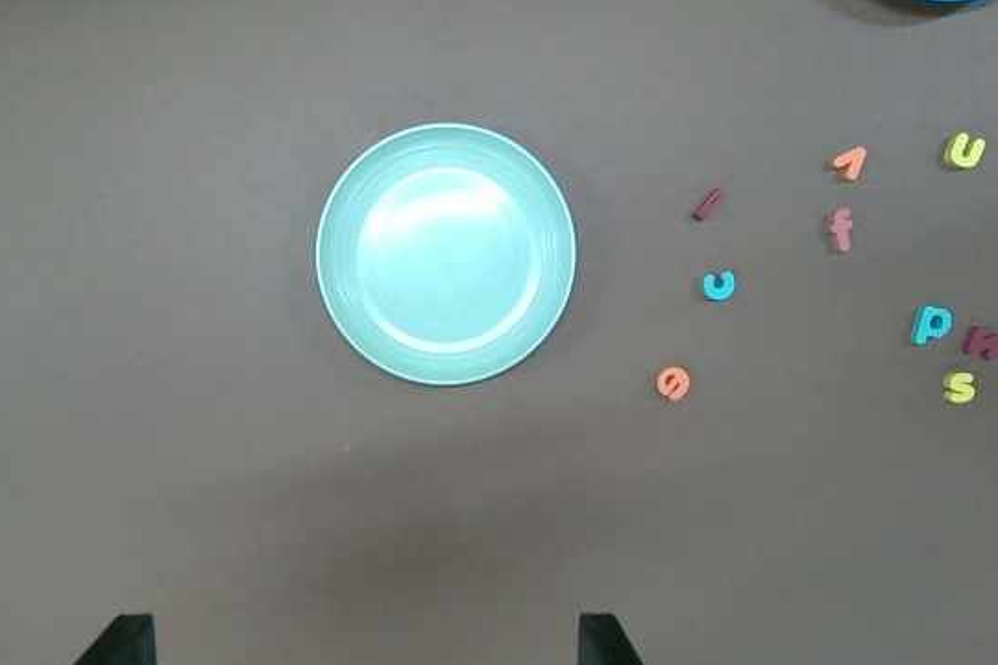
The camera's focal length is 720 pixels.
Query: Would the hand remain short of the green plate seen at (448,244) following a 20 cm forward move along its axis? Return a boolean.
Result: True
Query: sideways move needed to align with the green plate?
Result: Close to 3.6 cm right.
Query: Find how much the green plate is above or below the end effector axis, per the wrist camera.
Result: 11.6 cm up in the tool frame.
